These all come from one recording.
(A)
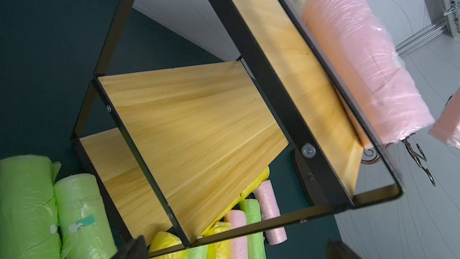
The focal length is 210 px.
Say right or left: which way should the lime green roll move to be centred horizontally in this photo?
right
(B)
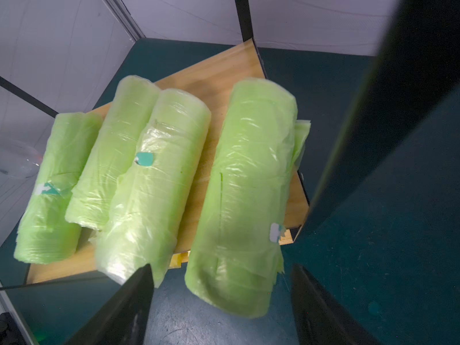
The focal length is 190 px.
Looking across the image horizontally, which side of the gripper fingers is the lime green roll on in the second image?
left
